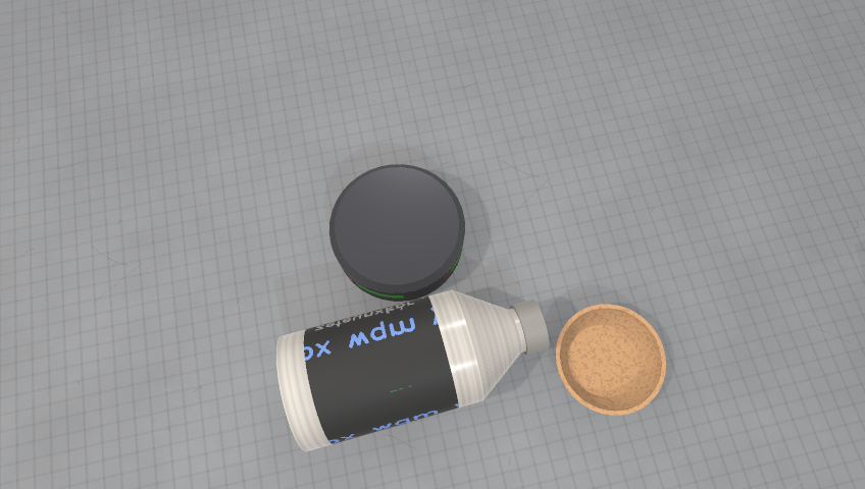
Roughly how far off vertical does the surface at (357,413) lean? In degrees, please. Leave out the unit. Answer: 49
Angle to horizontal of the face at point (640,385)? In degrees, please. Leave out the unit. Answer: 53
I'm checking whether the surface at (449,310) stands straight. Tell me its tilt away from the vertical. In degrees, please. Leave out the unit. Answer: 58
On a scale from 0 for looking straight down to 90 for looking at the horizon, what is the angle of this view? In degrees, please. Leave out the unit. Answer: 17
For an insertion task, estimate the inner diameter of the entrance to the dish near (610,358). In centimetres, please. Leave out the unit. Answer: 6
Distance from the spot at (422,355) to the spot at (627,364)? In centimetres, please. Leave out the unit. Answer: 14
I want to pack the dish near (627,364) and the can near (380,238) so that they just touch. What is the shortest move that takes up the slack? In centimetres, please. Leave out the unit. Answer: 8
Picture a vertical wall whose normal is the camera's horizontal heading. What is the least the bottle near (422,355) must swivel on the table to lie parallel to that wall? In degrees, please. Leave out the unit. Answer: 15
